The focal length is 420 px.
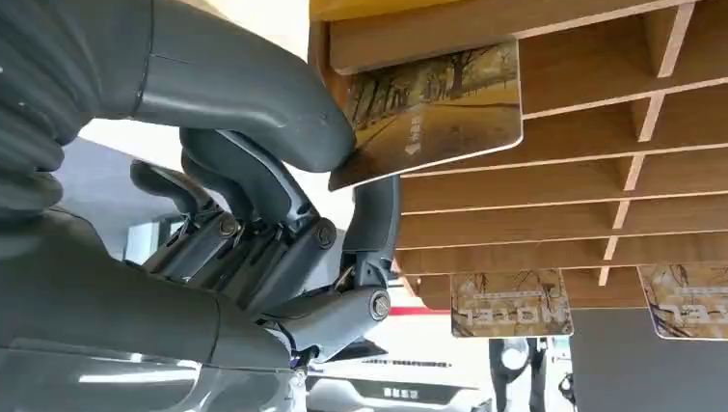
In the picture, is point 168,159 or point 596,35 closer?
point 596,35

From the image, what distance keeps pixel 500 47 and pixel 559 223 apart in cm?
9.8

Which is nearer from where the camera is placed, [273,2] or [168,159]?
[273,2]

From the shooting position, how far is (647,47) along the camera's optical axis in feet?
0.41

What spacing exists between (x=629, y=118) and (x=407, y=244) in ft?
0.33

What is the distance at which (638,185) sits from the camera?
0.16 m

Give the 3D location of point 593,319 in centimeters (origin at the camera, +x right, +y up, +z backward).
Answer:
(16.2, -8.1, -29.8)

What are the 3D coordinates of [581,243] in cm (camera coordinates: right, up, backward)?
(10.3, -1.8, -20.1)

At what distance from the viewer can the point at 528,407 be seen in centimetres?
171.8

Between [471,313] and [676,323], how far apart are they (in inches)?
3.23

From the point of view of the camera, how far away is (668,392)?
0.884 feet

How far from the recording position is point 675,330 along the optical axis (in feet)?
0.56

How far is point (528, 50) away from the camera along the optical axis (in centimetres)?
14.0

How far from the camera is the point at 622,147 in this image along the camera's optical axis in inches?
5.54

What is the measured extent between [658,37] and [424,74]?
0.217ft

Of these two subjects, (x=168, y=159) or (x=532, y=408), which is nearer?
(x=168, y=159)

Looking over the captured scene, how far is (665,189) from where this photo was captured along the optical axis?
154 millimetres
